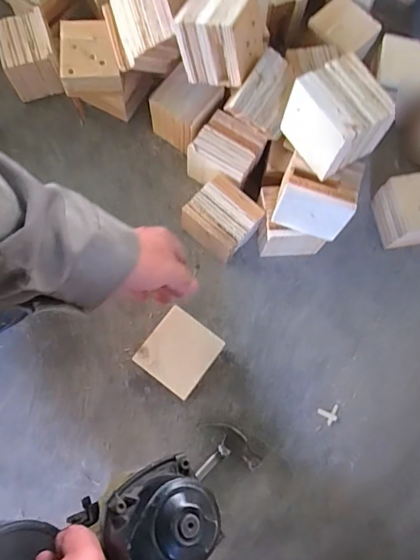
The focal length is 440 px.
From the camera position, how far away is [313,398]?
66.0 cm

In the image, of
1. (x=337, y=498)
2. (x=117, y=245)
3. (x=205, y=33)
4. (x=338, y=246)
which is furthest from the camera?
(x=338, y=246)

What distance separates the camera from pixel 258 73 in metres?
0.589

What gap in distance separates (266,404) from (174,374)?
0.535ft

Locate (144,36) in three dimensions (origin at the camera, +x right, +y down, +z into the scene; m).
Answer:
(-0.092, -0.340, 0.606)

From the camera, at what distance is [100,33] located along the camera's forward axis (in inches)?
24.99

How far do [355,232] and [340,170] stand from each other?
18.4 centimetres

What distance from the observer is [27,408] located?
2.074 feet

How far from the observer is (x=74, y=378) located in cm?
64.2

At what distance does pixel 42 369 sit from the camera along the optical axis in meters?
0.642

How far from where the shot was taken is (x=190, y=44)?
22.96 inches

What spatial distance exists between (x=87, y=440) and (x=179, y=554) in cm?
29.4

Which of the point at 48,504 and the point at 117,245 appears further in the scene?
the point at 48,504

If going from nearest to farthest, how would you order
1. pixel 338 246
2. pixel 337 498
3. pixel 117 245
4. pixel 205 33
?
1. pixel 117 245
2. pixel 205 33
3. pixel 337 498
4. pixel 338 246

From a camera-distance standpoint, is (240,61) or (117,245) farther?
(240,61)

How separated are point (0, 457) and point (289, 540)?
0.410m

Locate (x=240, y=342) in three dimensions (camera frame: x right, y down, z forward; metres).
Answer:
(0.046, 0.094, 0.673)

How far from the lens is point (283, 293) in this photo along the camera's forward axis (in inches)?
27.24

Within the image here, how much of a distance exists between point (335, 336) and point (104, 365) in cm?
35.1

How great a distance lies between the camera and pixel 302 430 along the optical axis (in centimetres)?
64.7

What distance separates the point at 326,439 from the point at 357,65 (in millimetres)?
500

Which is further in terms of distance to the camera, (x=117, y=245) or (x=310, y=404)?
(x=310, y=404)

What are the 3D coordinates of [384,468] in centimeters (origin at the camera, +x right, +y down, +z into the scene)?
(24.9, 26.9, 63.6)
